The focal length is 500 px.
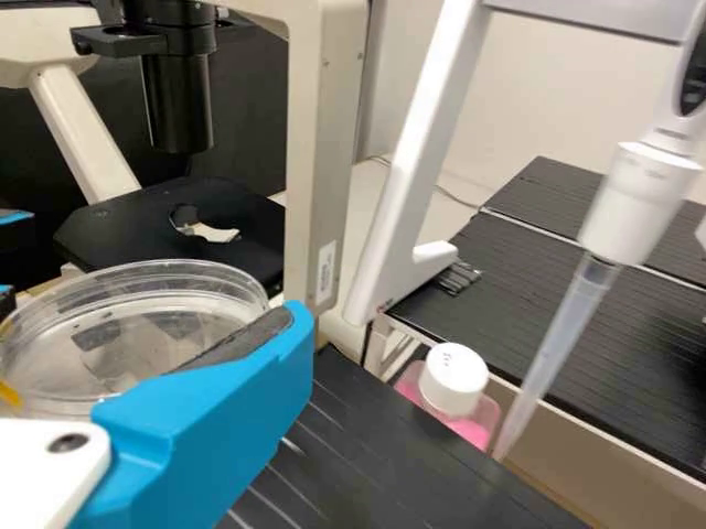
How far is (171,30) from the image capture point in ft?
1.073

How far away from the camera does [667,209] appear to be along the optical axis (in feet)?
0.780

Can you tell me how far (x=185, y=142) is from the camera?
0.378 meters

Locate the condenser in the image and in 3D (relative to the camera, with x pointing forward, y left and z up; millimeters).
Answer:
(178, 98), at (356, 124, 118)

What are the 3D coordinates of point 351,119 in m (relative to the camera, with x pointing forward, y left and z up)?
(0.301, 0.001, 0.087)

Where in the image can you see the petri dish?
[121,337]

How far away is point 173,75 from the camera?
0.347 meters

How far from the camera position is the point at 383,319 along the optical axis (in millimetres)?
404

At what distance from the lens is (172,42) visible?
33.1 cm

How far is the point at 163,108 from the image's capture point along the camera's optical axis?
14.18 inches

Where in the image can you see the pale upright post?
(319, 165)

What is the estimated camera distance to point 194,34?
0.334m
